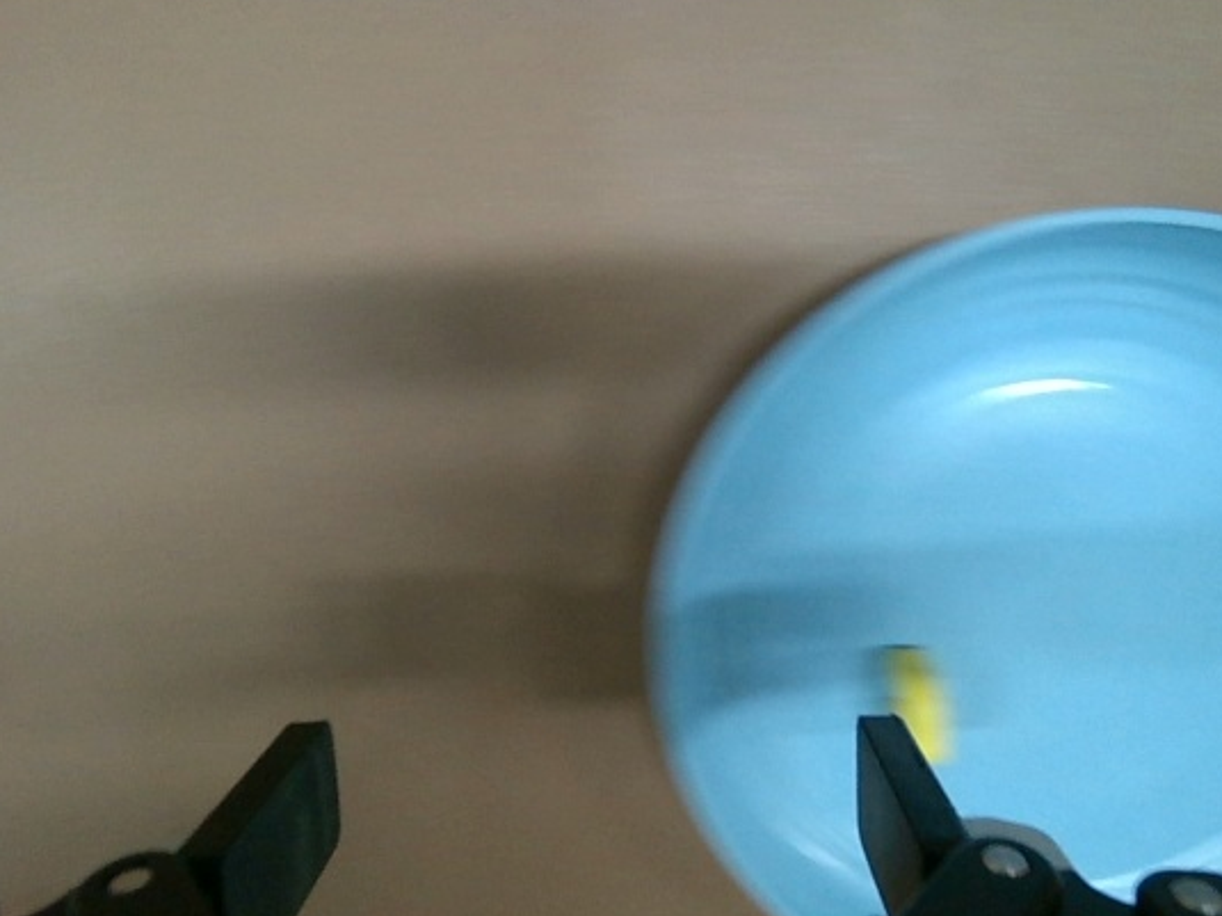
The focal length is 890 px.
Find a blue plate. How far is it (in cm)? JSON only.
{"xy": [1063, 428], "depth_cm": 20.6}
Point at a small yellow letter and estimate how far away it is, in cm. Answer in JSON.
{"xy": [919, 702], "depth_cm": 21.5}
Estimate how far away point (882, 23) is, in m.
0.20
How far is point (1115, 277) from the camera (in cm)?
19.2
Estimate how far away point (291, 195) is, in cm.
21.6
